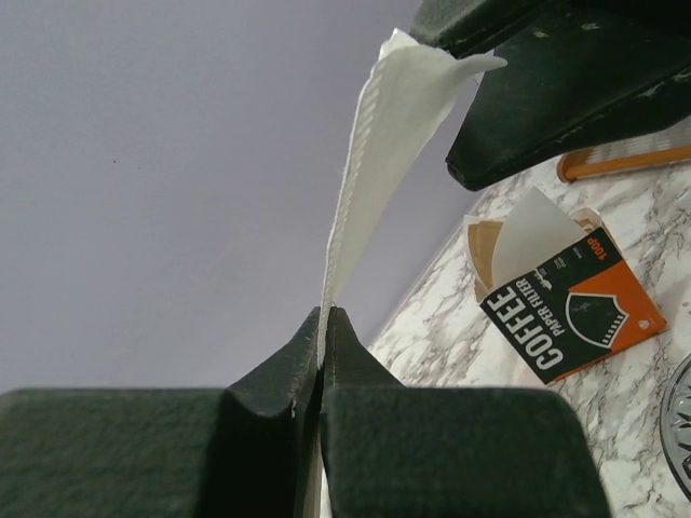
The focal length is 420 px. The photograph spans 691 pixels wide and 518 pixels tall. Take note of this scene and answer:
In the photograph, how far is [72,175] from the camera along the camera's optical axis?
548 millimetres

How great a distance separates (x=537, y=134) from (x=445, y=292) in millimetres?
632

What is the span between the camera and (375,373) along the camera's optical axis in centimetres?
8.7

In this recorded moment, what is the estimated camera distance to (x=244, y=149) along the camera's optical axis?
2.163 ft

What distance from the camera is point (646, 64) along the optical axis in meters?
0.110

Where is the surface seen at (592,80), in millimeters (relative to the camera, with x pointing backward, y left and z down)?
(-113, -66, -50)

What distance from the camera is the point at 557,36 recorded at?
0.423 ft

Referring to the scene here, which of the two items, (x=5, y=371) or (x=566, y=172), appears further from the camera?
(x=566, y=172)

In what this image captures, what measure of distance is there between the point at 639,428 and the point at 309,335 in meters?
0.386

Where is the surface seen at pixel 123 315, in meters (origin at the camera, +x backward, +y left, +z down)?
(-0.588, 0.315, 0.072)

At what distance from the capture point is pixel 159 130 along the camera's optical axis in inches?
23.50

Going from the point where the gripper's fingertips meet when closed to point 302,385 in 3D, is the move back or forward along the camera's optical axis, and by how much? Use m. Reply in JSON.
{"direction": "back", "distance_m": 0.068}

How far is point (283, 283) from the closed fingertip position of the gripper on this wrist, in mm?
560

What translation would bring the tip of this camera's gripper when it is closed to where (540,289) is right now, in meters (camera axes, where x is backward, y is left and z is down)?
(-0.262, -0.193, 0.006)

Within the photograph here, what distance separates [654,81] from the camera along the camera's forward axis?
107mm

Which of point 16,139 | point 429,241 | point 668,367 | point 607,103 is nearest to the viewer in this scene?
point 607,103

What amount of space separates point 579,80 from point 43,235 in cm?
61.9

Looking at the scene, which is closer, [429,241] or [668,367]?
[668,367]

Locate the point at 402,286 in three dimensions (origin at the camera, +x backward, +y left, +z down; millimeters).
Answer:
(-817, -102, 43)

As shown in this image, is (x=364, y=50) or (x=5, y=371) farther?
(x=364, y=50)

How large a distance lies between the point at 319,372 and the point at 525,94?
0.311ft

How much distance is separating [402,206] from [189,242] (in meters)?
0.393

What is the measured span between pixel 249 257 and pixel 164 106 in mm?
250

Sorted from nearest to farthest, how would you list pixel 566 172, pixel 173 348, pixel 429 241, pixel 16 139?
pixel 16 139 → pixel 173 348 → pixel 566 172 → pixel 429 241

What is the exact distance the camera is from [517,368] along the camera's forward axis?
0.504 metres

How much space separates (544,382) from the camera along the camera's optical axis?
454mm

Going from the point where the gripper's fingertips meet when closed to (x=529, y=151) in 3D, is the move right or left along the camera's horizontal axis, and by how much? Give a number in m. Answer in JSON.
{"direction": "right", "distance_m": 0.053}
